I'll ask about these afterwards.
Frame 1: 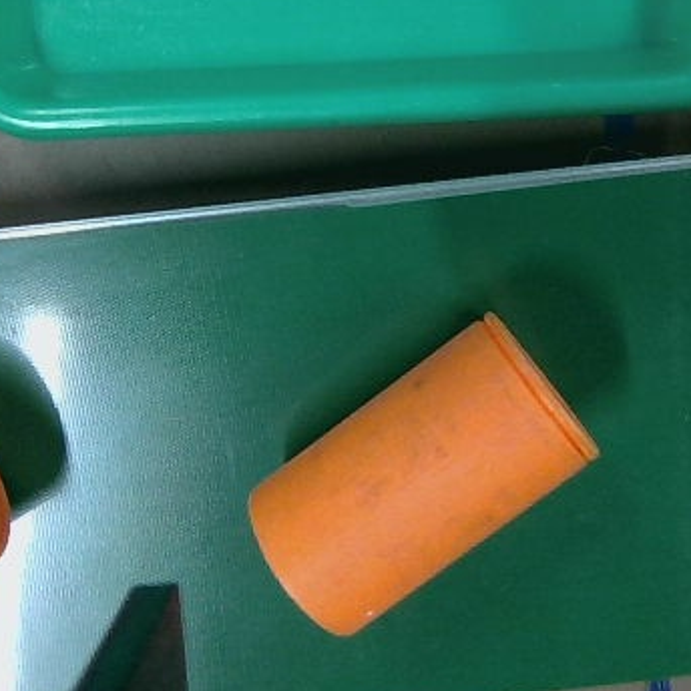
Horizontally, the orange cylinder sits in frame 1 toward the right.
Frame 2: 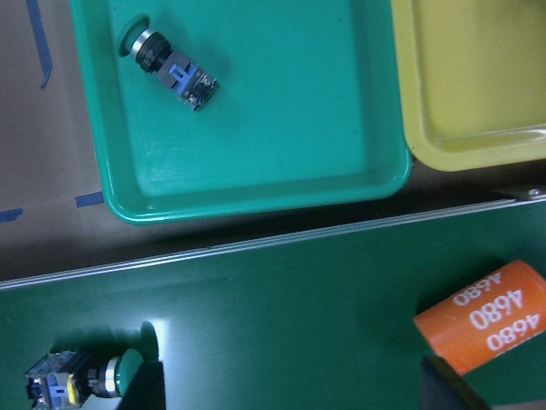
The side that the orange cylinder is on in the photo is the right.
